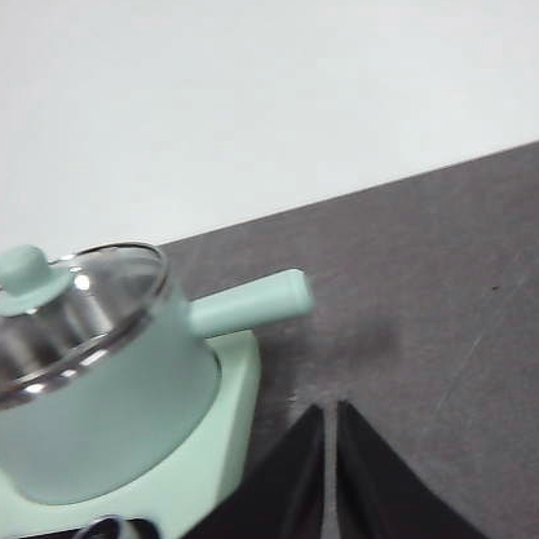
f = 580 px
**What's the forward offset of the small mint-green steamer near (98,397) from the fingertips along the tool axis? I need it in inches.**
7.0

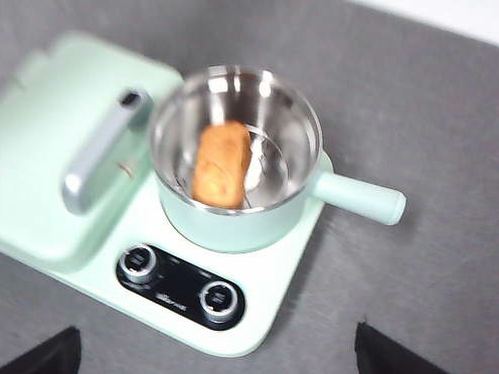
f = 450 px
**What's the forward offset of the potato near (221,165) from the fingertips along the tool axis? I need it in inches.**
11.2

